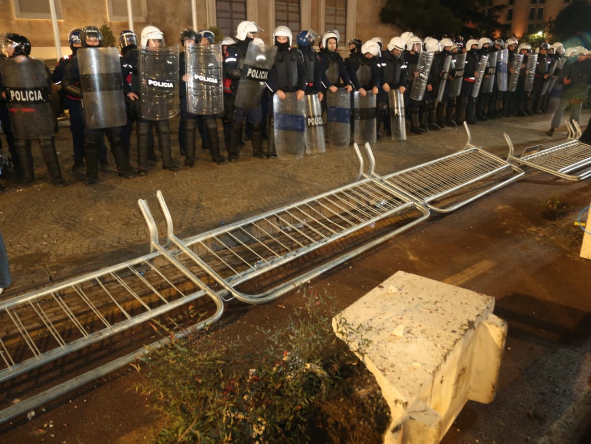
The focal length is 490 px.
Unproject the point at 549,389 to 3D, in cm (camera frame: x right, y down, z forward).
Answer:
(153, 100, 294)

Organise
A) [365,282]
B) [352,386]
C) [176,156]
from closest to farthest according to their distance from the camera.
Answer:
[352,386] → [365,282] → [176,156]

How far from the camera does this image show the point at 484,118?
1329 centimetres

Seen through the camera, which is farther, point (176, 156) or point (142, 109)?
point (176, 156)

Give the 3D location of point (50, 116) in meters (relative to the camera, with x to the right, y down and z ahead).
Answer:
(-3.10, -1.33, 6.14)

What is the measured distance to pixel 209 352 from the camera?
251 cm

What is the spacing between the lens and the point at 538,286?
4231mm

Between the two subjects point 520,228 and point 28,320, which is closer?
point 28,320

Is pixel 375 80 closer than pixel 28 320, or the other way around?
pixel 28 320

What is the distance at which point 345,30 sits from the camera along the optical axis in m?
20.7

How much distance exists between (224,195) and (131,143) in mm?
3399

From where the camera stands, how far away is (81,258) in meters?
4.44

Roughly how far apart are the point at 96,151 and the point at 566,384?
229 inches

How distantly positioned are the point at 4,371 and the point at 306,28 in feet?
60.4

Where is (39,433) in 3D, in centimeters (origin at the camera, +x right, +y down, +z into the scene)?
(-137, 113, 259)

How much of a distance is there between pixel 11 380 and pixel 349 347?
2.16 m

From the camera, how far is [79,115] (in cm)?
670

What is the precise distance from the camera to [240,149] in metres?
8.61

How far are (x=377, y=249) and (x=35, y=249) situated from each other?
3.31 m

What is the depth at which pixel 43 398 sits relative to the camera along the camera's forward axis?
8.79 feet

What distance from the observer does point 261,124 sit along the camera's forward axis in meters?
7.95

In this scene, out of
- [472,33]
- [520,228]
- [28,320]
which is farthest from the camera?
[472,33]

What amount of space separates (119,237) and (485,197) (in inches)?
187
